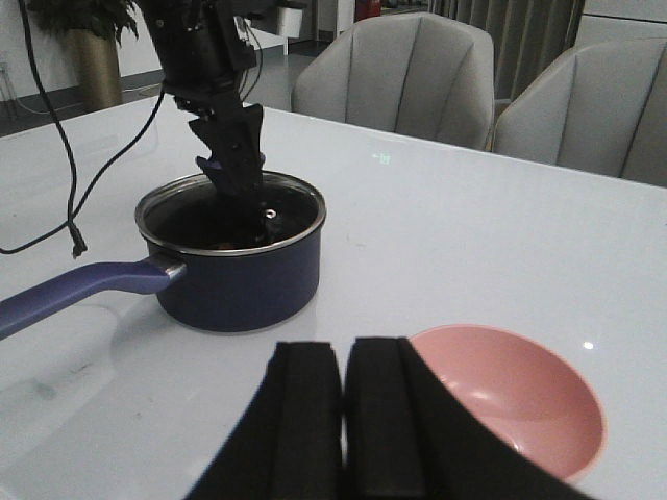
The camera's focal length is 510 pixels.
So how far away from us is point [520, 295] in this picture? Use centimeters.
I'd say 52.2 centimeters.
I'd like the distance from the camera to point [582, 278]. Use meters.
0.552 meters from the camera.
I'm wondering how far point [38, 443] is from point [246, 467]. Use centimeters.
About 35.9 centimeters.
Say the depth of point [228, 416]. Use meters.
Around 0.379 meters.
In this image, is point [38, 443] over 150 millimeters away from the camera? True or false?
True
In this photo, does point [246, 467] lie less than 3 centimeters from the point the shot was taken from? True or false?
False
